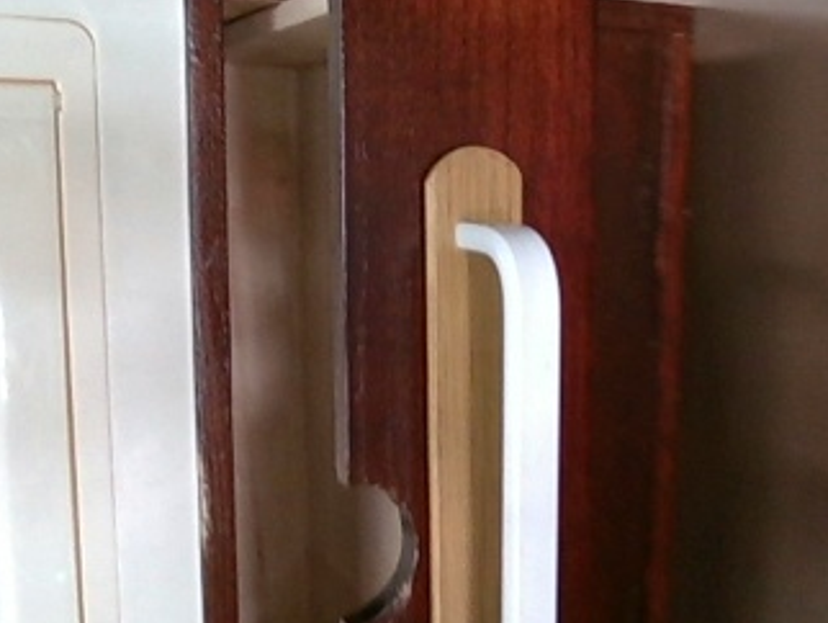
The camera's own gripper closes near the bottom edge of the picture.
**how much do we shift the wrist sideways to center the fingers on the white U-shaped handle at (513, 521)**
Right 1.9 centimeters

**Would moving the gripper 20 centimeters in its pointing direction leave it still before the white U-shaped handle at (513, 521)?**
No

